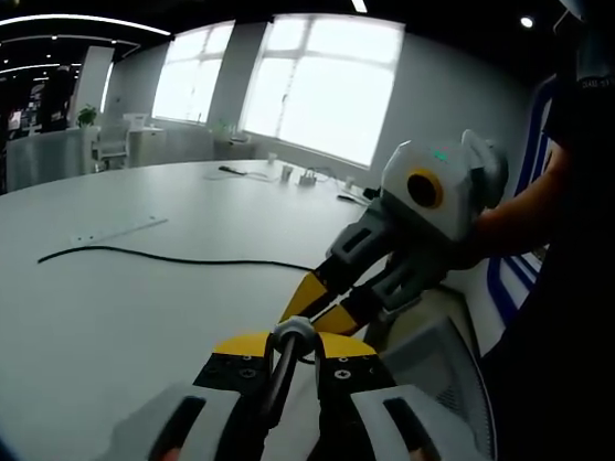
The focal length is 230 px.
<question>Quick one: depth of the spot at (275, 62)? (Unit: feet) A rough figure will do. Write numbers in words.</question>
<answer>eight feet</answer>
<question>Give me the depth of the spot at (330, 96). (Unit: feet) A rough figure will do. Write numbers in words.</question>
<answer>eight feet</answer>
<question>What distance is the spot at (437, 130) from the camera at? (Unit: feet) A rough figure will do. Write numbers in words.</question>
<answer>seven feet</answer>
